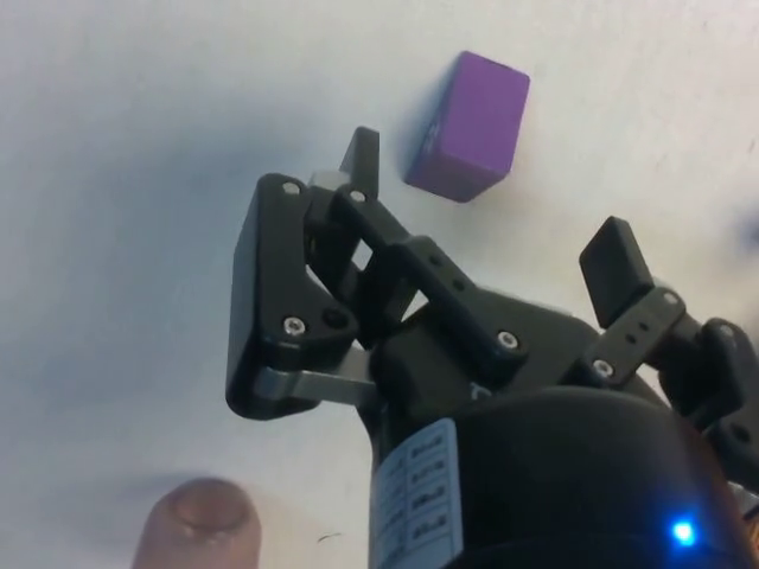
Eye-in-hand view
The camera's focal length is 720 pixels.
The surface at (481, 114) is 0.02 m above the table.
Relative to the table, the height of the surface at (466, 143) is 0.03 m.
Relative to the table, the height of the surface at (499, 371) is 0.17 m.
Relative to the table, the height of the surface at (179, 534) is 0.04 m.
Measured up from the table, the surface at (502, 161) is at 0.03 m.
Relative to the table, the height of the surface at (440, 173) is 0.02 m.
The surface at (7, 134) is 0.00 m above the table.
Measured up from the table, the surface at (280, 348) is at 0.17 m.
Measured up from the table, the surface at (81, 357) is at 0.00 m.
